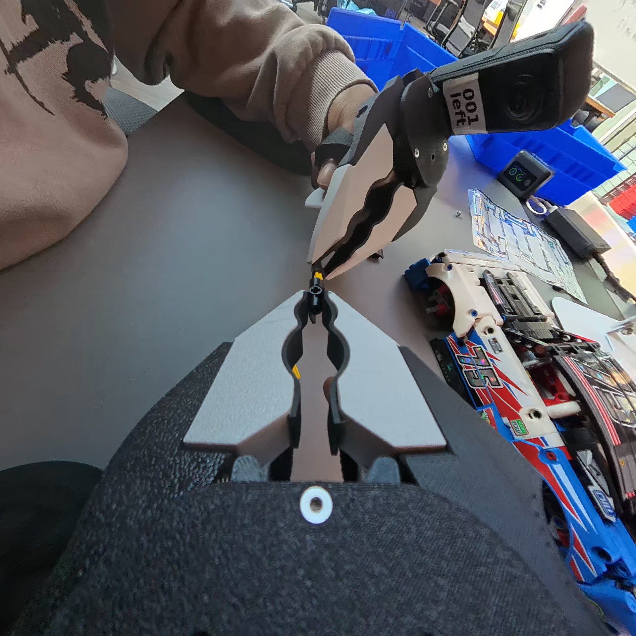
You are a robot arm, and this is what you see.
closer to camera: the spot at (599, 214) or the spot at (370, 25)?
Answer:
spot at (370, 25)
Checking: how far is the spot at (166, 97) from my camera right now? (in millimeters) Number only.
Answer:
378
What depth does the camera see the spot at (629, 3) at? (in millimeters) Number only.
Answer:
1757
